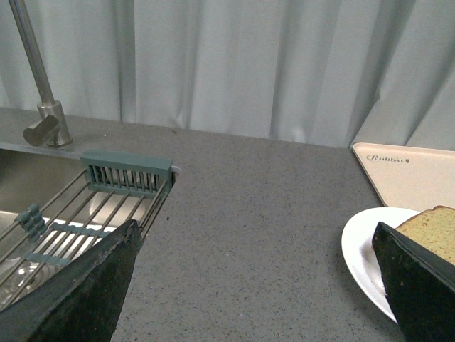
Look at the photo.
(1) Does the toast located at x=436, y=228 lie closer than 32 inches to the tips of the claw? Answer yes or no.
Solution: yes
(2) Please give the three-axis offset from the jaws to the plate located at x=362, y=246. Report lengths in inches. Number only. Positive means left and up and forward.
Solution: [-7.2, -8.7, 8.6]
